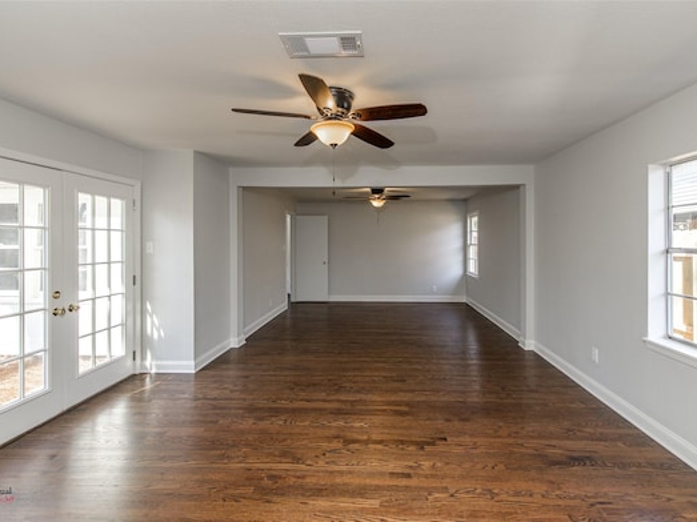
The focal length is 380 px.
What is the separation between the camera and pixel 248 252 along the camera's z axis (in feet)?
18.7

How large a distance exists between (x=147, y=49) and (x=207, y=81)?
406 mm

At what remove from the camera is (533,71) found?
82.8 inches

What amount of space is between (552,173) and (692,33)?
2610 mm

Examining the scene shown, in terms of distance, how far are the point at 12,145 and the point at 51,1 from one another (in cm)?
166

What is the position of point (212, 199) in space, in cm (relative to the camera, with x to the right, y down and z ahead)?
(-158, -72, 453)

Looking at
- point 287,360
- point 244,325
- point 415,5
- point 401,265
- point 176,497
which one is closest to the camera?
point 415,5

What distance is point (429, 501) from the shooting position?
2.02m

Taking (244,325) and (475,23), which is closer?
(475,23)

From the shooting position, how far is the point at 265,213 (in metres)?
6.51

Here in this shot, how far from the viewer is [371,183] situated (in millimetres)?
4883

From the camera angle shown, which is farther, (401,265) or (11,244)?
(401,265)

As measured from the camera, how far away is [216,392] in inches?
142

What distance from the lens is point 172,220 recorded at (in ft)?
13.4

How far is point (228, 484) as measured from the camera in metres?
2.23

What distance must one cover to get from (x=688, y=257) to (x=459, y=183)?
2672mm

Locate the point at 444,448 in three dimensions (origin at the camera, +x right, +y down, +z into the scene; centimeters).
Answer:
(65, 126, 254)

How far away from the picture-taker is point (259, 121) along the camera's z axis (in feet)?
10.2

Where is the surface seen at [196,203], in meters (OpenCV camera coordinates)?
(-1.62, -0.62, 4.16)

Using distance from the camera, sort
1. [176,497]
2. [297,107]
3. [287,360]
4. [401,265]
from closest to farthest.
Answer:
[176,497] < [297,107] < [287,360] < [401,265]

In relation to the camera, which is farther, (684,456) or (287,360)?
(287,360)

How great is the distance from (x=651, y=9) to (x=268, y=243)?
19.1ft

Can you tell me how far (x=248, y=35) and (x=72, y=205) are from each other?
2.43 meters
